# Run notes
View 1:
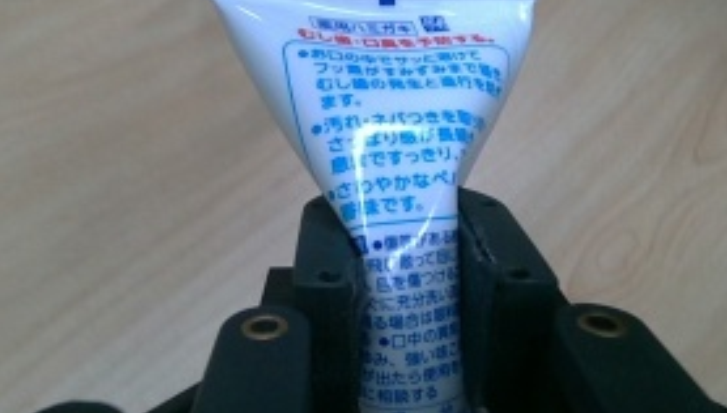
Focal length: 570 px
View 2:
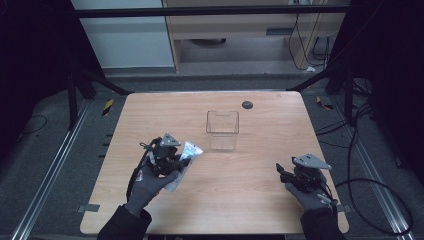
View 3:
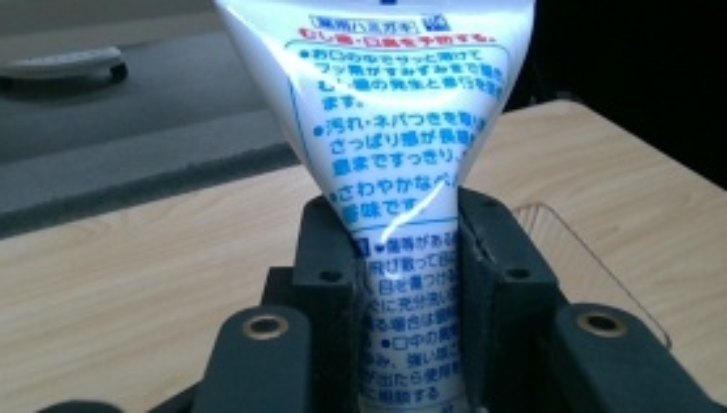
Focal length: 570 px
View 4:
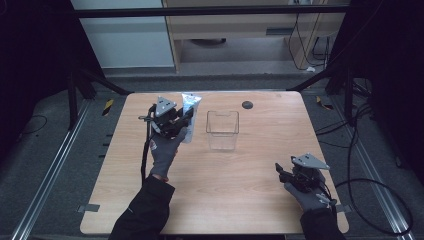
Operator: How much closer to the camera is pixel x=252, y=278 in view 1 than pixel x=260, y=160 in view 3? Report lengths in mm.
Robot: 1236 mm
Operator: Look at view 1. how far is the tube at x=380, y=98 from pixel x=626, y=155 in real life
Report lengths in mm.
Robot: 210 mm
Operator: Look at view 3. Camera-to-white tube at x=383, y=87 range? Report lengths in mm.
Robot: 95 mm
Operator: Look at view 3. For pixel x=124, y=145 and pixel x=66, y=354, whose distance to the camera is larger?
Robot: pixel x=124, y=145
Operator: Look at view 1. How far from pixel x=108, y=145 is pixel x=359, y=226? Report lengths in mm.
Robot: 195 mm
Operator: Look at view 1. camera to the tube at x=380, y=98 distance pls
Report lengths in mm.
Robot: 96 mm
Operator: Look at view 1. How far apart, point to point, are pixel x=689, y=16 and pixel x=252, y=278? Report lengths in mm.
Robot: 266 mm
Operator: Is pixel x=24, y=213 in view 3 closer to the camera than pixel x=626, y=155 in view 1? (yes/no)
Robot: no
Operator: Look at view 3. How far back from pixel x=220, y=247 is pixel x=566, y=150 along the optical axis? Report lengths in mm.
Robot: 145 mm
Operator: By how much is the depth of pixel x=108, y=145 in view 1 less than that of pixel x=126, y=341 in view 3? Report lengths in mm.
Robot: 92 mm
